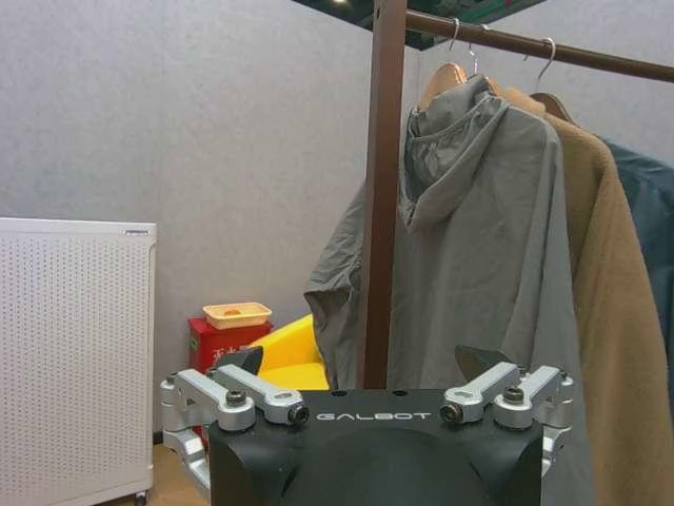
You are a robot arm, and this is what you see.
* **sensor-to-pixel (318, 137) distance:** 226 centimeters
* **larger camera distance pixel (424, 181) or pixel (600, 310):** pixel (424, 181)
* **depth of pixel (577, 56):** 66 centimeters
* **measured depth of pixel (452, 31):** 61 centimeters
* **pixel (270, 167) distance to camera:** 212 centimeters
* **camera depth of pixel (23, 316):** 129 centimeters
